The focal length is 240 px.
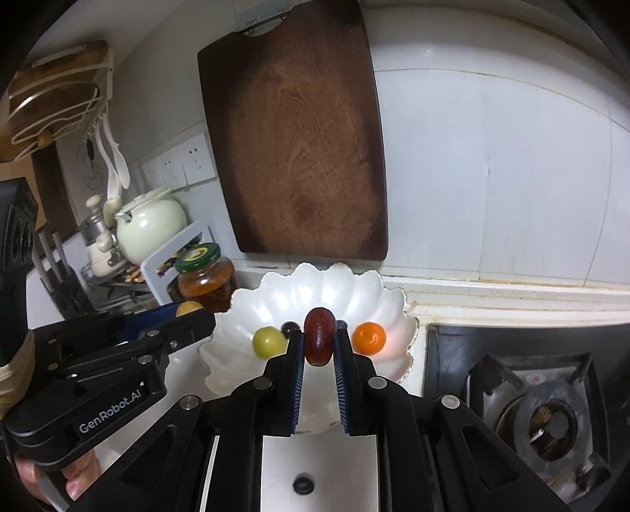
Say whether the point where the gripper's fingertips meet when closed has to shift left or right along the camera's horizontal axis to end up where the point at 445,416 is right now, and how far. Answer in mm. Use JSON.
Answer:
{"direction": "right", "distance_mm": 39}

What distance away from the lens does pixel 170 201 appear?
395 mm

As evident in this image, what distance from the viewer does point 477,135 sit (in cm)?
22.2

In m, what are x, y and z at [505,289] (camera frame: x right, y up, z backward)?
(0.302, -0.030, -0.305)

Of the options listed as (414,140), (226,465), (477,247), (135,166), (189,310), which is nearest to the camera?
(226,465)

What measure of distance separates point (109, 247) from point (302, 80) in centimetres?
50.1

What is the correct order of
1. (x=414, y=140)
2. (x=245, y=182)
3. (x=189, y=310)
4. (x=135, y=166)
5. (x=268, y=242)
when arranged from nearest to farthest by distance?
(x=189, y=310)
(x=414, y=140)
(x=245, y=182)
(x=268, y=242)
(x=135, y=166)

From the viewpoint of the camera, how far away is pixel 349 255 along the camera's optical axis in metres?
0.355

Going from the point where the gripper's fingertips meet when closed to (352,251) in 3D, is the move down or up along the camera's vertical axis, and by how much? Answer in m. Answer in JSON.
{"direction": "up", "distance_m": 0.065}

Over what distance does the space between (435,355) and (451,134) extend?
0.291 metres

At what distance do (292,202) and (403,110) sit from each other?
203 millimetres

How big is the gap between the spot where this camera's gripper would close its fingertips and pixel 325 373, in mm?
195

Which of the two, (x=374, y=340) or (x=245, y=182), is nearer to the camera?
(x=374, y=340)

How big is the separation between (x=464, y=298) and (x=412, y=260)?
111 mm

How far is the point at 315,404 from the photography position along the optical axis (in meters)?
0.260

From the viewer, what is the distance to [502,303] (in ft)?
1.041

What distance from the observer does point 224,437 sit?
0.052 m

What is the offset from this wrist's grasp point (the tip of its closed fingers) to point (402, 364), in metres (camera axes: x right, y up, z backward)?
(0.091, -0.065, -0.110)

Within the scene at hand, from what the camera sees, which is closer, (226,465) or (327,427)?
(226,465)

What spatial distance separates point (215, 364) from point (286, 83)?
0.376 m

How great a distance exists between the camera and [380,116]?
23.8cm

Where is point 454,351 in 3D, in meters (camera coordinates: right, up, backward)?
(0.187, -0.111, -0.283)

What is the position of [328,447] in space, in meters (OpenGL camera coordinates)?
(0.012, -0.195, -0.216)

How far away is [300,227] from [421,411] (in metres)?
0.321

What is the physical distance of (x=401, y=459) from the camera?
0.146 feet

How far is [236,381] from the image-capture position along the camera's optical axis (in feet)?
0.920

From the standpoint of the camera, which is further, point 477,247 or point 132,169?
point 132,169
